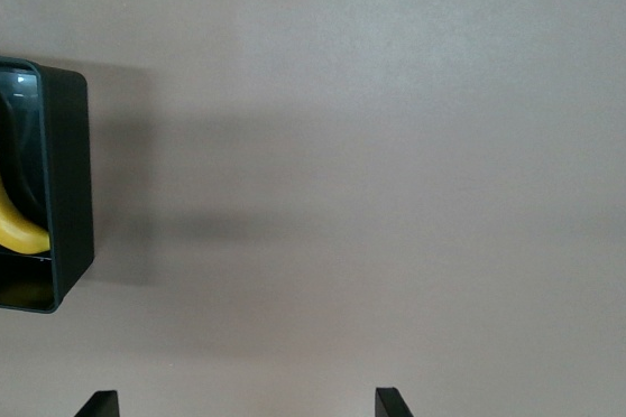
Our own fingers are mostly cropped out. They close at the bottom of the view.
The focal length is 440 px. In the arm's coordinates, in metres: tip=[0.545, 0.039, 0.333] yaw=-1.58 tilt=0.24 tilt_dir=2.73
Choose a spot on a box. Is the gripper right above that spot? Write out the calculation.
Box: pixel (66, 183)
Going straight down, the gripper lands at: (292, 191)
Error right in the picture ≈ -0.220 m
Error up in the picture ≈ 0.022 m
Picture right, in the arm's axes = (cos(yaw), sin(yaw)) = (cos(-1.58), sin(-1.58)) = (-0.009, -1.000)
Picture up, in the arm's axes = (-sin(yaw), cos(yaw)) = (1.000, -0.009)
Move = error right × picture right + error up × picture up = -0.220 × (-0.009, -1.000) + 0.022 × (1.000, -0.009) = (0.024, 0.220) m
Target = tip + move = (0.545, 0.039) + (0.024, 0.220) = (0.569, 0.259) m
Length of the move = √(0.024² + 0.220²) = 0.221 m
Lined up (within 0.02 m)? 0.221 ≥ 0.02, so no
